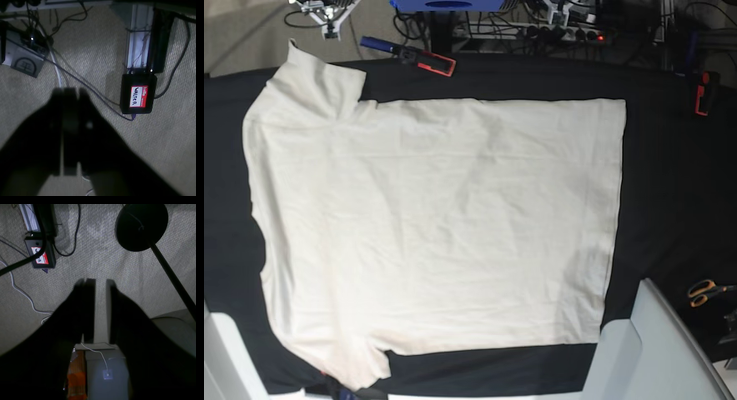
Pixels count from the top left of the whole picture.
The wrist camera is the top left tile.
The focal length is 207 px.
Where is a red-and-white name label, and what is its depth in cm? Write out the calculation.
Position in the image: (138, 95)
Endpoints: (137, 107), (140, 86)
Span in pixels = sqrt((140 - 137)^2 + (107 - 86)^2) = 21 px
True span ≈ 7.4 cm
Depth = focal length * true span / span in pixels = 207 * 7.4 / 21 = 72.9 cm
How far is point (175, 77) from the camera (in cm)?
71.9
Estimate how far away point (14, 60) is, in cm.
66.9
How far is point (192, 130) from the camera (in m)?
0.822
